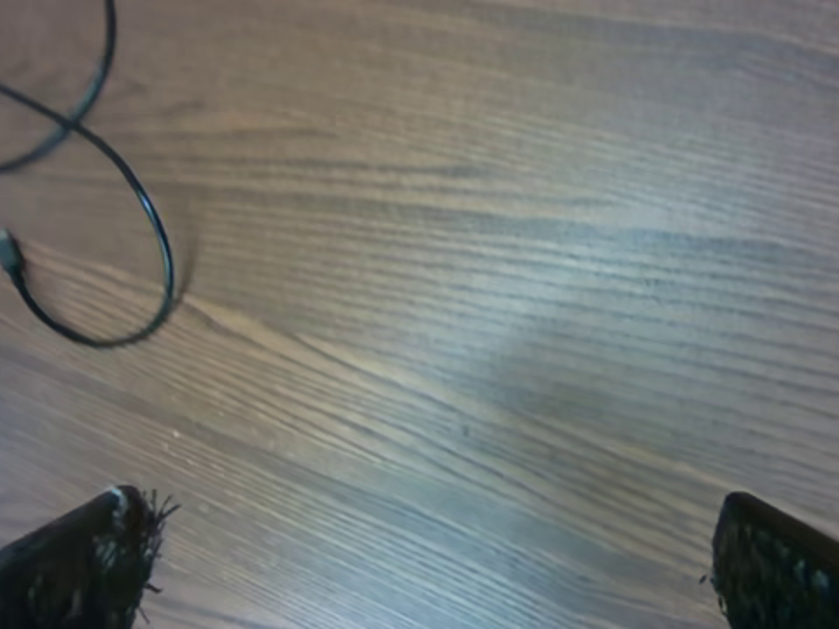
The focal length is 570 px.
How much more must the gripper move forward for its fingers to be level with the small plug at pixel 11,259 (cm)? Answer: 28.3
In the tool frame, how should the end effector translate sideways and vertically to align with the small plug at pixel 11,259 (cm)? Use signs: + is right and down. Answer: (-29.1, 5.3)
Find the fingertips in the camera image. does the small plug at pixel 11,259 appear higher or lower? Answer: higher
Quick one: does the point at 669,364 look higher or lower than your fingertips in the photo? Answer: higher
